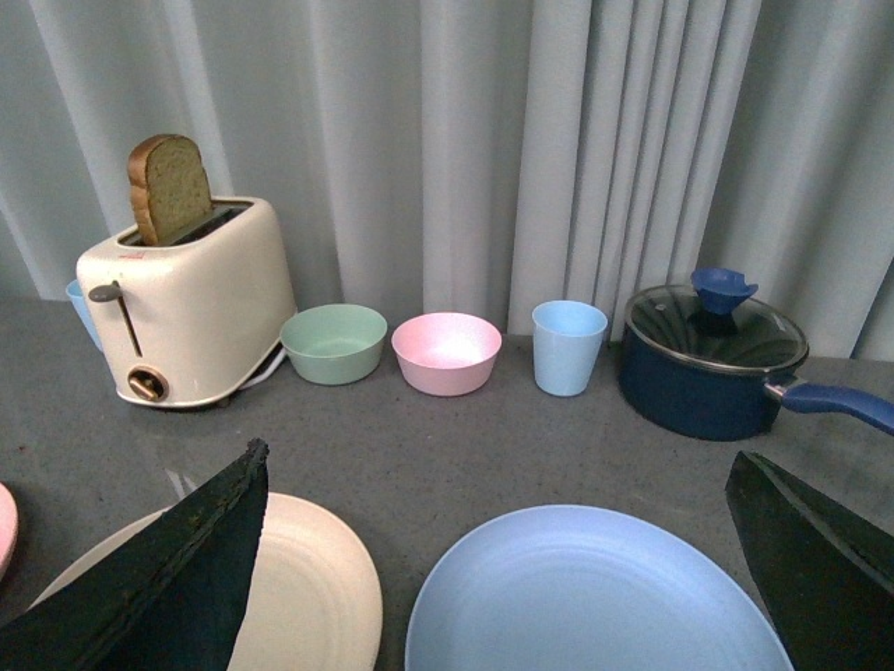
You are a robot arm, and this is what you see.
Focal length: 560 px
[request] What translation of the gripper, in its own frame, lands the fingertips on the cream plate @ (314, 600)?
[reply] left: 0.096 metres, then down: 0.261 metres, then forward: 0.155 metres
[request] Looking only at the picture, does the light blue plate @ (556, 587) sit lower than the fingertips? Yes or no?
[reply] yes
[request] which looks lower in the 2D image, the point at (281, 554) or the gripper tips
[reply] the point at (281, 554)
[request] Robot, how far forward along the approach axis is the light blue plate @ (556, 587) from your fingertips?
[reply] 0.172 metres
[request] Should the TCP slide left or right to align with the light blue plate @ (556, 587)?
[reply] right
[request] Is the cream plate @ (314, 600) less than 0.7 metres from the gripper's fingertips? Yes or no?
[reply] yes
